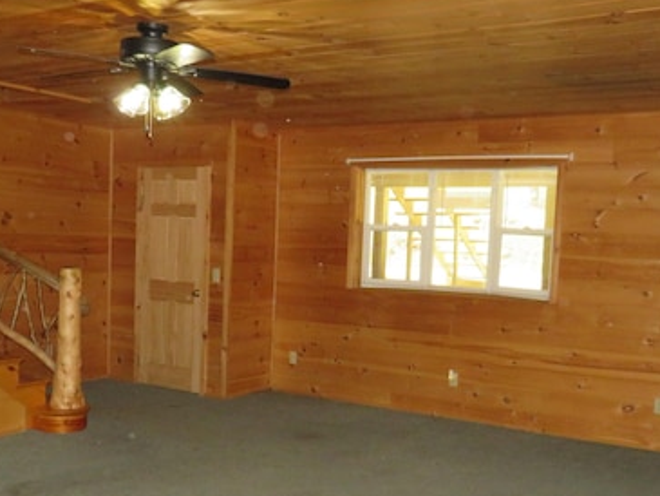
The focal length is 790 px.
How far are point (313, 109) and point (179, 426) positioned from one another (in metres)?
2.58

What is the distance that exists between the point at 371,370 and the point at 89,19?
401 centimetres

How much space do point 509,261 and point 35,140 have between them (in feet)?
23.6

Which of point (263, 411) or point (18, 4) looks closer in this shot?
point (18, 4)

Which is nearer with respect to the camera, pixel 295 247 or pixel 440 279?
pixel 295 247

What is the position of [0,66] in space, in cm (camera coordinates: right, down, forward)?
(-204, -112, 503)

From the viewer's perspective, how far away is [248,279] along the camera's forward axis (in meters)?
7.10

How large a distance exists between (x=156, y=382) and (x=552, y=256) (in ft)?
12.2

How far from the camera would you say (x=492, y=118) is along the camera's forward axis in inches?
243

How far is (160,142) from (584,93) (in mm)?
3903

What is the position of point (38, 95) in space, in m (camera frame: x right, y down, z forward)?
(-2.16, -1.12, 5.99)

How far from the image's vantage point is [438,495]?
441 centimetres

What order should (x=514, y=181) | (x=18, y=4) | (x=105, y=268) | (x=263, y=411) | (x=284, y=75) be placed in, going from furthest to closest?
(x=514, y=181)
(x=105, y=268)
(x=263, y=411)
(x=284, y=75)
(x=18, y=4)

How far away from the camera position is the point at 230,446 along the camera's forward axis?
530cm

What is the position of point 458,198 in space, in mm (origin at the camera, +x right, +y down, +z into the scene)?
(1730, -659, 10732)

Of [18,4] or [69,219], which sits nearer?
[18,4]

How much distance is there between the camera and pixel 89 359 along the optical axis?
7463mm

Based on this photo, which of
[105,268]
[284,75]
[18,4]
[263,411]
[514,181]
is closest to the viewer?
[18,4]

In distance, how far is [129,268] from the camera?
24.8ft

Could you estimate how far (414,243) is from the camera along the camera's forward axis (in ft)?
35.8

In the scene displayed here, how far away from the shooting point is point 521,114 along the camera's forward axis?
19.7 ft

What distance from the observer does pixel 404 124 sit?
260 inches

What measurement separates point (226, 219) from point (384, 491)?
3194 mm
